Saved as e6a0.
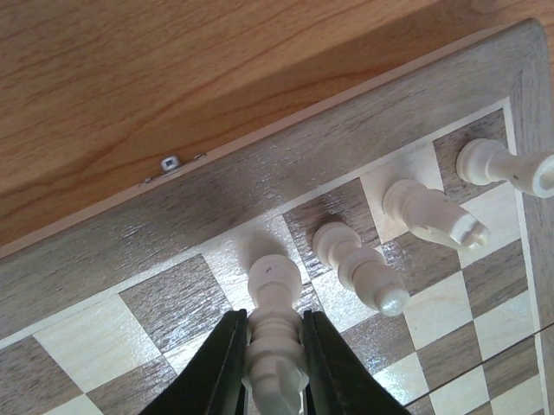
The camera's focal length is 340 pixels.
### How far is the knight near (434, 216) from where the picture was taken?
I'd say 3.9 in.

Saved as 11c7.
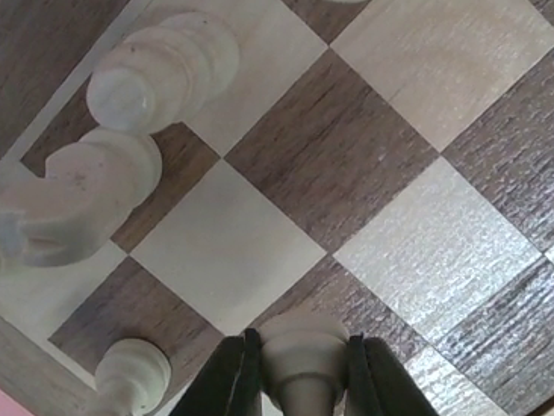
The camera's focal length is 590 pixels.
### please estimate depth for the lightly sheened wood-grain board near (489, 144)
That's 4.4 in.

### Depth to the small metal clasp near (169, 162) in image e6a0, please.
4.9 in from the camera.

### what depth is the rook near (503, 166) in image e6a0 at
Its depth is about 4.4 in.

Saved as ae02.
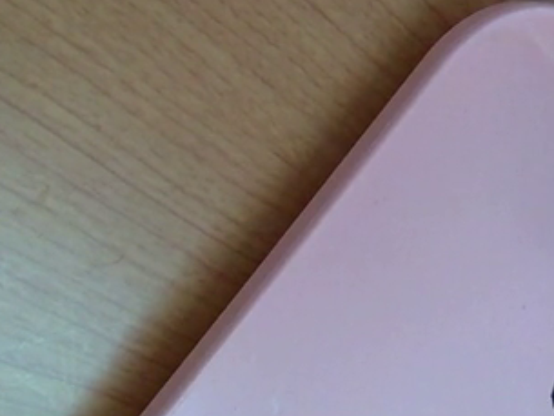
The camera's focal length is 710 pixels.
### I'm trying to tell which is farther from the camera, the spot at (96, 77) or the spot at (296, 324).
The more distant is the spot at (296, 324).

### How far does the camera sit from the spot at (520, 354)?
I'd estimate 10.3 in.

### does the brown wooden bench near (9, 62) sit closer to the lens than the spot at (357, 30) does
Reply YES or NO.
YES.

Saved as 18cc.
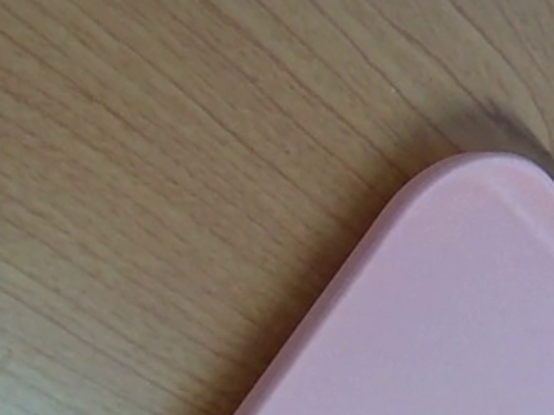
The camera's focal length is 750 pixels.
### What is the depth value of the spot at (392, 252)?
The spot at (392, 252) sits about 7.7 in away.

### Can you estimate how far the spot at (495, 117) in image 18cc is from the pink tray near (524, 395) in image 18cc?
3.7 in

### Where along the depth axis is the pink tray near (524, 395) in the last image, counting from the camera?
The depth is 9.6 in.

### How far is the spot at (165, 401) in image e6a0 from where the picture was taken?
2.0 in or so.

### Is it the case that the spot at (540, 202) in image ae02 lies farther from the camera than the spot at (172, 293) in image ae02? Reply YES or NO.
YES.

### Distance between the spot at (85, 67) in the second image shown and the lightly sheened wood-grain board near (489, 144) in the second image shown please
Looks like 3.1 in.

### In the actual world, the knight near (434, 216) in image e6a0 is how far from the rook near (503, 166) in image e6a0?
~1.4 in

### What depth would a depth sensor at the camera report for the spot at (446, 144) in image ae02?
About 7.9 in from the camera.

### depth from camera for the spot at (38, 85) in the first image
Approximately 4.4 in.

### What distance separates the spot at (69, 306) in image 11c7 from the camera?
5.3 in from the camera.

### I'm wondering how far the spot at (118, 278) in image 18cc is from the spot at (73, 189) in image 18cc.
Estimated: 0.9 in.

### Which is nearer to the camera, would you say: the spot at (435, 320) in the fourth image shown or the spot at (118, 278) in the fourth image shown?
The spot at (118, 278) in the fourth image shown is closest.

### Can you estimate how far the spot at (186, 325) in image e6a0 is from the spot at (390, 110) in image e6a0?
I'd say 4.1 in.

